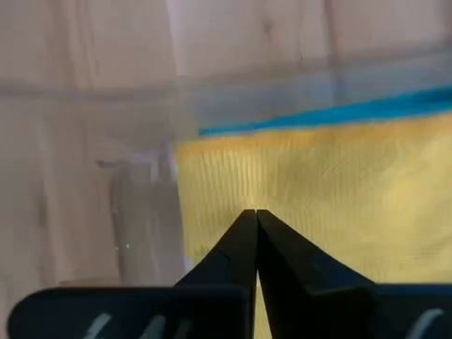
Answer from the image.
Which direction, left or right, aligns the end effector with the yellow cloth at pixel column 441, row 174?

right

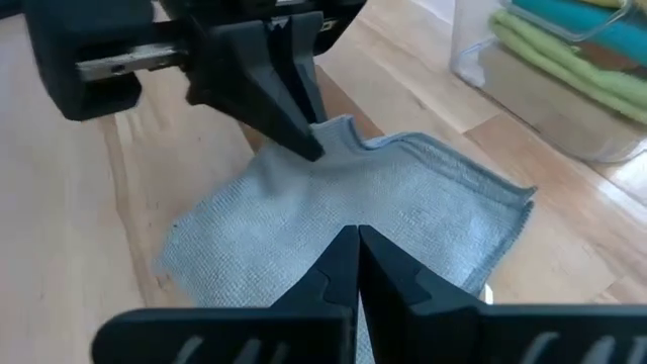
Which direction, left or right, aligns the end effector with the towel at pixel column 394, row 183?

right

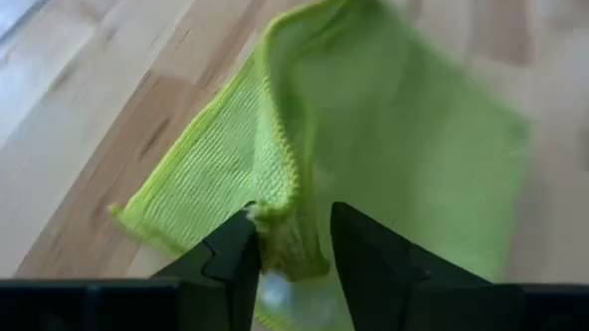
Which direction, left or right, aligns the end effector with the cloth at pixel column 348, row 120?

right

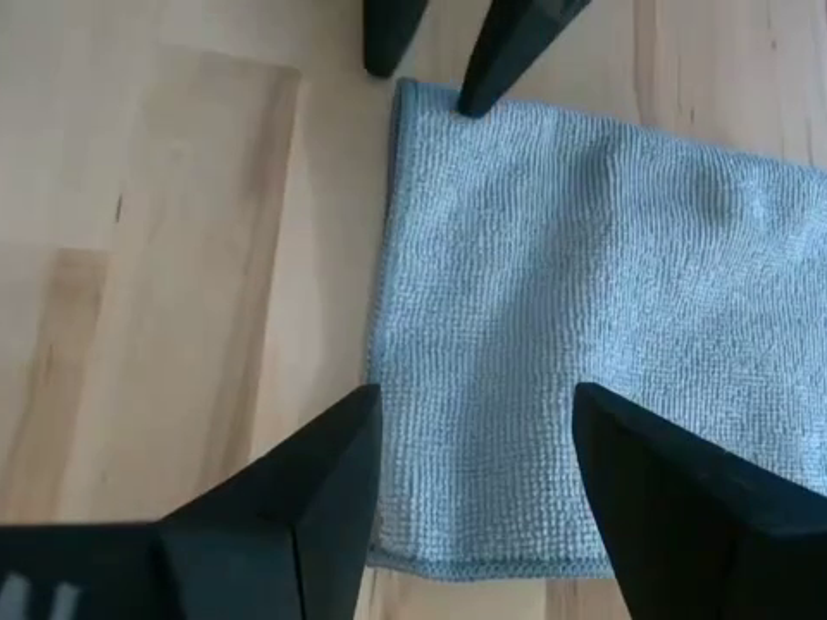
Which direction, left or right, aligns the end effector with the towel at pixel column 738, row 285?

right

